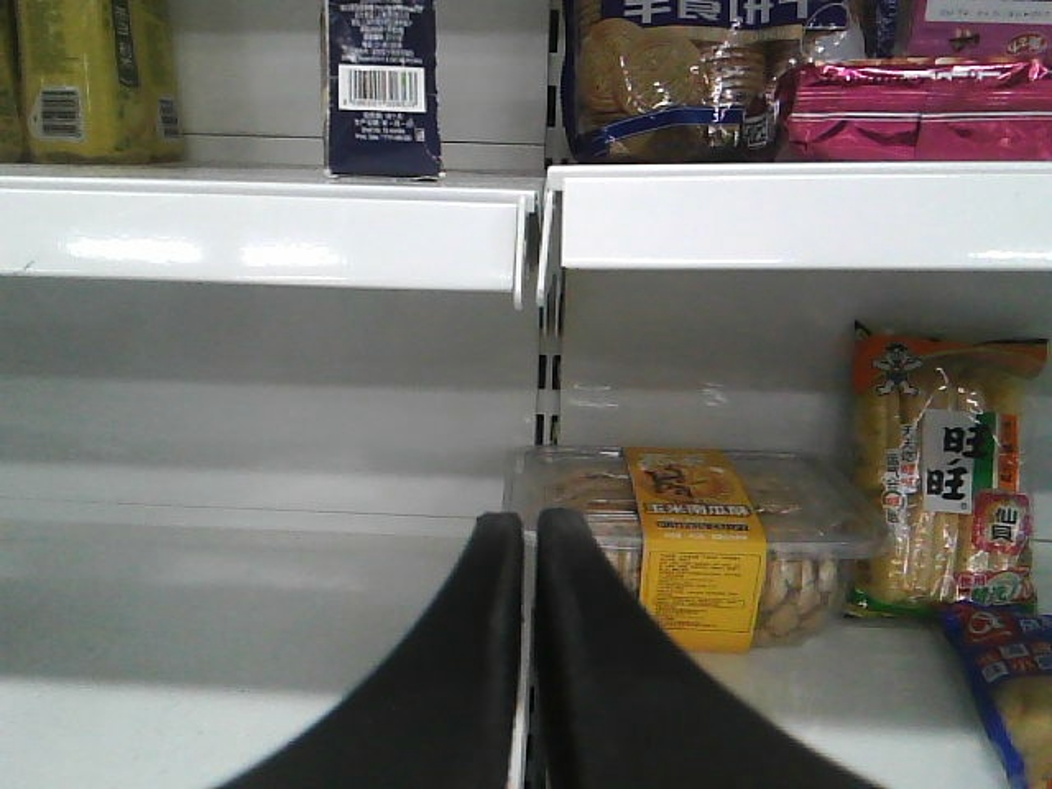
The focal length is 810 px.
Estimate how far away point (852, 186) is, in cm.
23.9
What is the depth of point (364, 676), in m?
0.495
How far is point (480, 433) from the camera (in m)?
0.644
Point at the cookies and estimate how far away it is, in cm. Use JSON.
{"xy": [383, 91], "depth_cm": 29.6}
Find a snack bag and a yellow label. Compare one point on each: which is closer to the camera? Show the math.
Snack bag: at (945, 477), depth ≈ 55.4 cm
Yellow label: at (699, 543), depth ≈ 48.0 cm
Compare the depths: 48.0 < 55.4
Answer: yellow label
